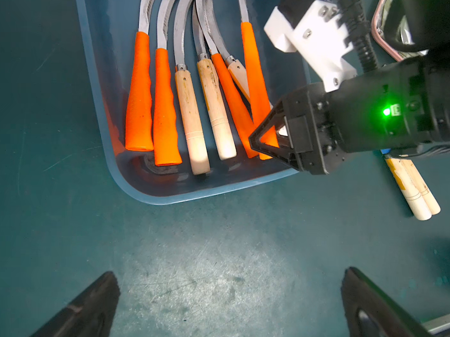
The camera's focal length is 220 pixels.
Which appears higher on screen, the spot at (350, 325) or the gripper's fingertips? the gripper's fingertips
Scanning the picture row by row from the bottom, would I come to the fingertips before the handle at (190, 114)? yes
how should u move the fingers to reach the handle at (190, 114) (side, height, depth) 4.2cm to the left, 2.1cm up and 21.4cm forward
